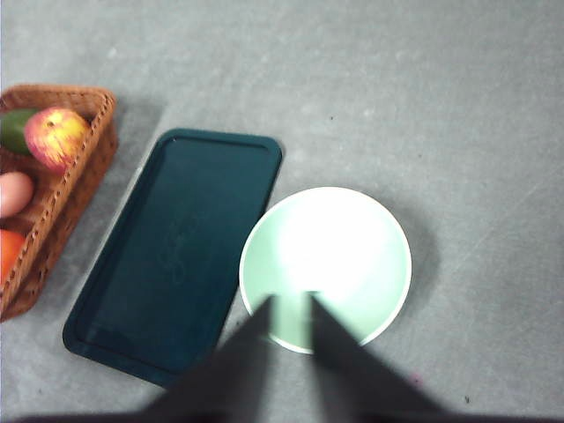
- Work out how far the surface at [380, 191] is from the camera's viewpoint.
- approximately 15.2 inches
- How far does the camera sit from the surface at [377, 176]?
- approximately 15.5 inches
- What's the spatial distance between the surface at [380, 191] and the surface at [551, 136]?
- approximately 6.3 inches
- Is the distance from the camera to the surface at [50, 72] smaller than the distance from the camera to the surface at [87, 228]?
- no
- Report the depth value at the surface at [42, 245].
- approximately 16.2 inches
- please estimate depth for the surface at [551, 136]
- approximately 14.4 inches
